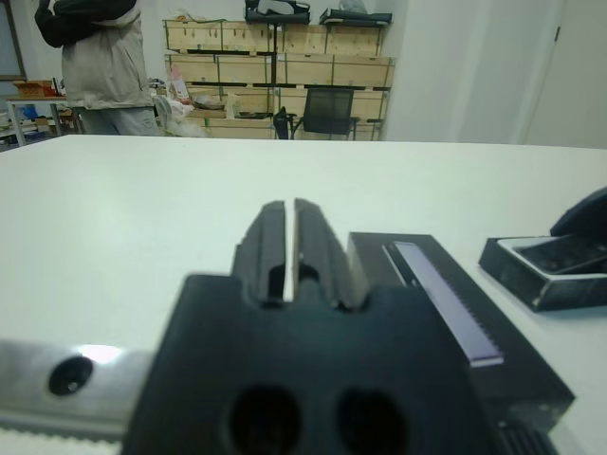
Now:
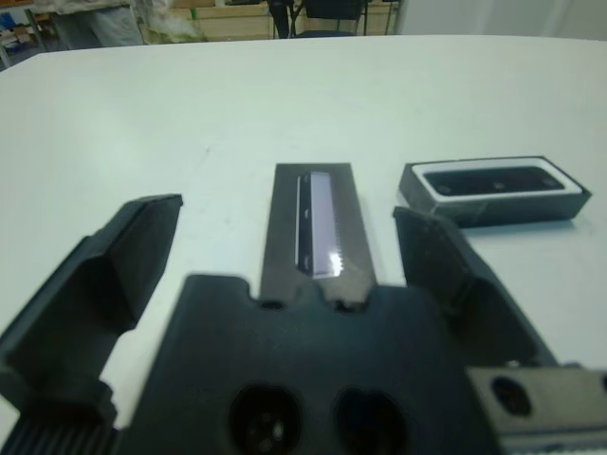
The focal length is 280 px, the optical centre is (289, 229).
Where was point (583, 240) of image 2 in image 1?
out of view
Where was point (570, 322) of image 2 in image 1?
out of view
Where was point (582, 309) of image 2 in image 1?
out of view
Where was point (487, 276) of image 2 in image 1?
on the gripper
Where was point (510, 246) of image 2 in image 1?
out of view
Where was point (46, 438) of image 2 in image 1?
on the gripper
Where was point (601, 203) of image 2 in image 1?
out of view
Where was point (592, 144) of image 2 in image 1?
out of view
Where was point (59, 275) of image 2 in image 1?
on the gripper
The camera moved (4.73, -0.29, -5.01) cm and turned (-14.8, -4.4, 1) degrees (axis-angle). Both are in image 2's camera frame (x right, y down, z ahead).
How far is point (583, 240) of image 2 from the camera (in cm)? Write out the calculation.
In image 1: out of view, so can't triangulate
Estimated depth ≈ 19.0 cm
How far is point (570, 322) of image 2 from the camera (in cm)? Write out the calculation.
In image 1: out of view, so can't triangulate
Estimated depth ≈ 14.8 cm
